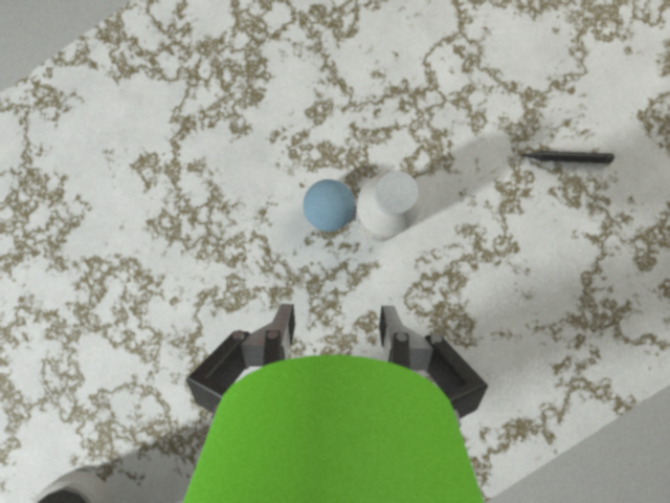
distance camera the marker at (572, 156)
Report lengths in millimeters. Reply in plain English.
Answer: The marker at (572, 156) has a depth from the camera of 327 mm.
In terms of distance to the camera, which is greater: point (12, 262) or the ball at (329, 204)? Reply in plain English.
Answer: Depth comparison of point (12, 262) and the ball at (329, 204): the farther is point (12, 262).
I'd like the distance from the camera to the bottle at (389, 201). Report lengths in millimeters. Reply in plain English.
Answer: The estimated depth of the bottle at (389, 201) from the camera is 208 mm.
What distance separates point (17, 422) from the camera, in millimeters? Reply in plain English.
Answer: In this image, the depth of point (17, 422) is roughly 361 mm.
